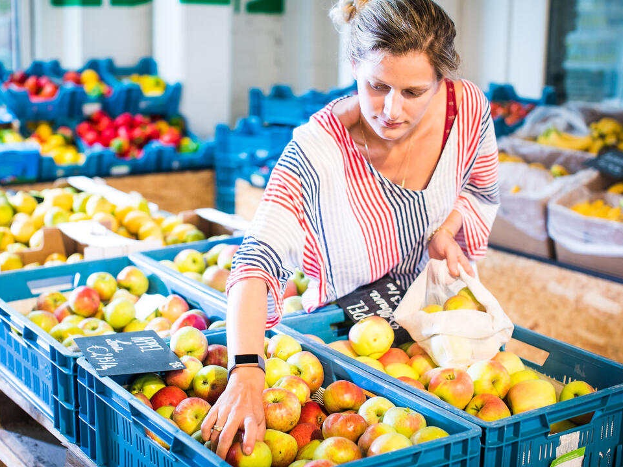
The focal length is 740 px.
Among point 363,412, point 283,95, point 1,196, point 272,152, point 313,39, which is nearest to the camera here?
point 363,412

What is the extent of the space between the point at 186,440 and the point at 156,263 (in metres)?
1.21

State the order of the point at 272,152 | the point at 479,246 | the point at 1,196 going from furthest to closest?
the point at 272,152, the point at 1,196, the point at 479,246

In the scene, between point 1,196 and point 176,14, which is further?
point 176,14

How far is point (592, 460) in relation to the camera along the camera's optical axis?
156 centimetres

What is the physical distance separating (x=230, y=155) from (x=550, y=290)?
8.42 ft

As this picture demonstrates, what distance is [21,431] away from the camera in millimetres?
2123

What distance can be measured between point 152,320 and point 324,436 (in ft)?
2.78

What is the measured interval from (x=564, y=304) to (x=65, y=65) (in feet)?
15.0

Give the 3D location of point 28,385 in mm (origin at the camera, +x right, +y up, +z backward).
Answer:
(-740, -399, -1913)

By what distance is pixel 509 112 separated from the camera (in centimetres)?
467

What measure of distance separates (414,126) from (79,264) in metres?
1.27

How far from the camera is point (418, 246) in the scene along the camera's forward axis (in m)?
2.02

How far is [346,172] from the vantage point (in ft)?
5.95

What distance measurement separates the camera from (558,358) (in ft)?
5.91

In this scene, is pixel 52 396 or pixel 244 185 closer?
pixel 52 396

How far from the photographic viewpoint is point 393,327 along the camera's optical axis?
1.97m

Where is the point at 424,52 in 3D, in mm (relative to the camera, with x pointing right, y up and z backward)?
(234, 377, -1547)

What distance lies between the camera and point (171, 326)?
2077 mm

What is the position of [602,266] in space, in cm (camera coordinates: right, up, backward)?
(129, -15, -330)

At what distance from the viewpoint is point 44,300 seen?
225 centimetres

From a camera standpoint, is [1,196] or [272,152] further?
[272,152]

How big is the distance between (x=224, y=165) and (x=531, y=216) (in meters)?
2.43
